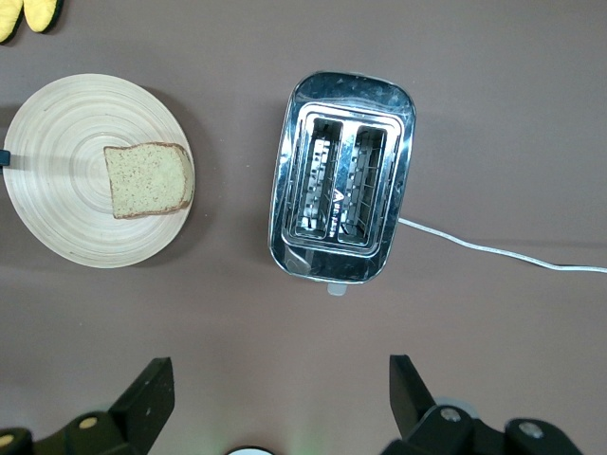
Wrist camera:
Along the camera's viewing axis, the surface at (35, 173) is 58.7 cm out.
Along the camera's viewing axis, the surface at (73, 404) is 68.0 cm out.
Along the camera's viewing axis, the surface at (284, 316) is 65.0 cm out.
Along the camera's viewing axis, the surface at (203, 305) is 64.8 cm out.
Along the camera's viewing axis, the surface at (242, 191) is 61.6 cm out.
Along the camera's viewing axis, the surface at (439, 318) is 64.9 cm out.
